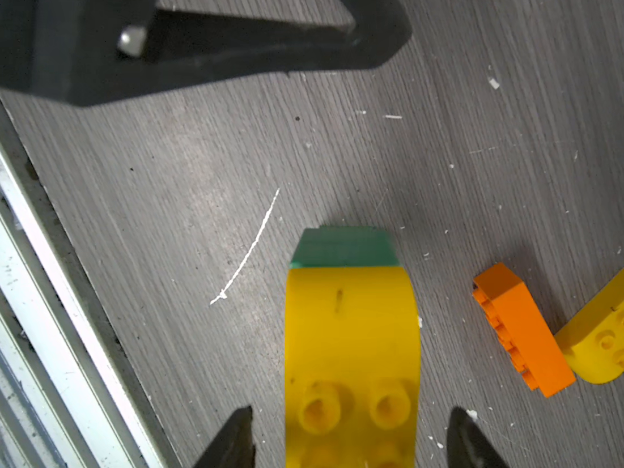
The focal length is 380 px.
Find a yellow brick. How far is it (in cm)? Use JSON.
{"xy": [351, 308], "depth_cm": 9.2}
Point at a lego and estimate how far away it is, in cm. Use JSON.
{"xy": [619, 324], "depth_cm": 21.0}
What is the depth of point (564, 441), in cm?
24.7
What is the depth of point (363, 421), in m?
0.09
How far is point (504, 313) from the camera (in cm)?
19.7
